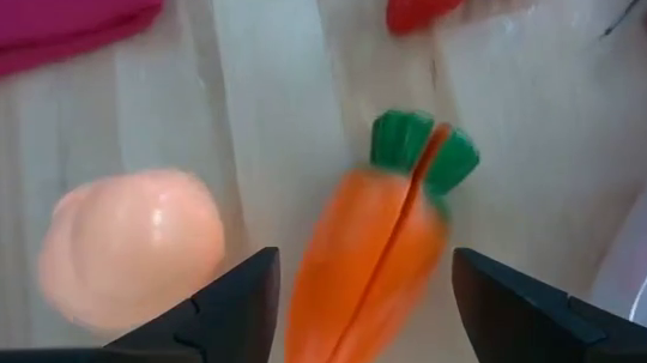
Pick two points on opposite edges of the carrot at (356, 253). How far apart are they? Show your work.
Real size ≈ 3.9 cm
Edge pixels: (314, 233), (424, 287)
Size in pixels = √((424 - 314)² + (287 - 233)²) = 123 px
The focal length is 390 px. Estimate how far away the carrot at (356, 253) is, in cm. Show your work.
Distance from the camera = focal length × real size / size in pixels = 390 × 3.9 / 123 = 12.4 cm
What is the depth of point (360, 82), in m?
0.160
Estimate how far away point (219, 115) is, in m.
0.165
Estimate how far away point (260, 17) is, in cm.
17.0
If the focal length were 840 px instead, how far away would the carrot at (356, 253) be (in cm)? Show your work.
Distance from the camera = focal length × real size / size in pixels = 840 × 3.9 / 123 = 26.6 cm
